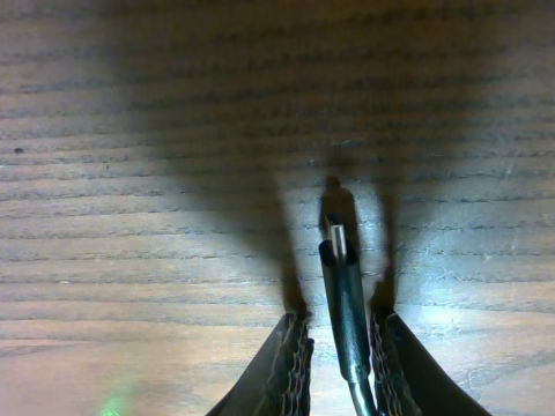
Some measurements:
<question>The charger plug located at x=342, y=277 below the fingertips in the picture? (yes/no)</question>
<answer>No</answer>
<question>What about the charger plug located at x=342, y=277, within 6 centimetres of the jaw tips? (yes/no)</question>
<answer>Yes</answer>
